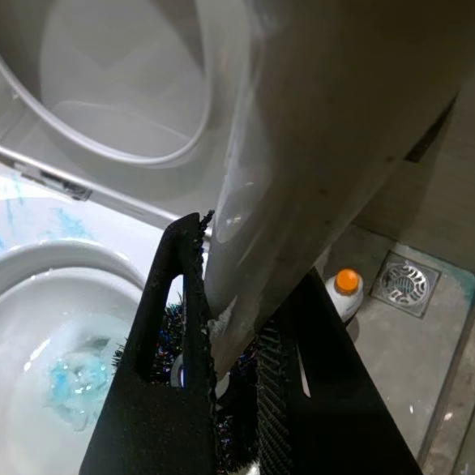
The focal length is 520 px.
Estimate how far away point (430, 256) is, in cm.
98.6
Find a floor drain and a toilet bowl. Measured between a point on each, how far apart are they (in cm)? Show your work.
Floor drain: at (408, 280), depth ≈ 98.0 cm
Toilet bowl: at (95, 53), depth ≈ 45.5 cm
Difference in the image plane ≈ 55.1 cm
Depth difference = 98.0 - 45.5 = 52.5 cm
Straight-line distance = sqrt(difference in the image plane^2 + depth difference^2) = sqrt(55.1^2 + 52.5^2) = 76.1 cm
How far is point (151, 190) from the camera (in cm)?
53.2
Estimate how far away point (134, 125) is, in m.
0.488
